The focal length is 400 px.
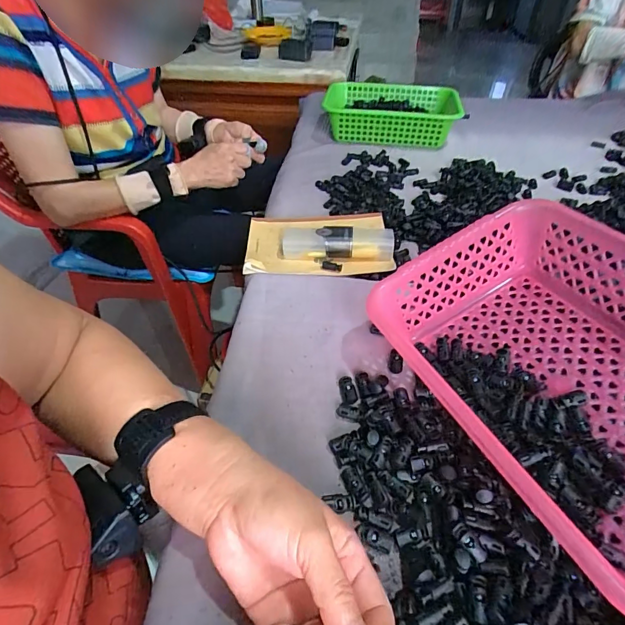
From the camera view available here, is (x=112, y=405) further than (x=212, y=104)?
No

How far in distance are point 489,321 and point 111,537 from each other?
378mm

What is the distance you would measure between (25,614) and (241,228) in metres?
0.721

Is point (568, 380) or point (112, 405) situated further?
point (568, 380)

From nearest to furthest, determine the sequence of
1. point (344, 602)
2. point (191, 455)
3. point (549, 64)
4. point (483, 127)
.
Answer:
1. point (344, 602)
2. point (191, 455)
3. point (483, 127)
4. point (549, 64)

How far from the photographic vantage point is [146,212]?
2.495ft

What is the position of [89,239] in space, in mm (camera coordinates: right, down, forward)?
(-464, -153, 826)

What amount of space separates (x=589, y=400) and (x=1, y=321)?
1.429 ft

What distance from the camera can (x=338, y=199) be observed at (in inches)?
27.34

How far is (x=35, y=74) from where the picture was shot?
0.603 m

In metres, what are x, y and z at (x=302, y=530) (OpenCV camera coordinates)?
(-0.005, 0.120, 0.219)

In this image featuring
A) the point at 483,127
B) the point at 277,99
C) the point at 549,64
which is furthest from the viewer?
the point at 277,99

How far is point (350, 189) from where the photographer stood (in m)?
0.707

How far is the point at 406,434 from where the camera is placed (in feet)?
1.131

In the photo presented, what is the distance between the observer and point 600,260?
36.1 centimetres

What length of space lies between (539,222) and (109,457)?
1.457 ft

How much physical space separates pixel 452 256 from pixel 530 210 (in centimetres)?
9.1

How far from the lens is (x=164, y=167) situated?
720mm

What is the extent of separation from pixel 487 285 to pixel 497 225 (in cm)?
6.6

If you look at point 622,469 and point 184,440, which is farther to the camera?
point 622,469

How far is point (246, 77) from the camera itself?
5.178 feet

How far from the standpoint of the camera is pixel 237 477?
0.244 meters

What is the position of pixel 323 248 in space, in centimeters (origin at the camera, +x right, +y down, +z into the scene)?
(1.5, -9.0, 55.8)
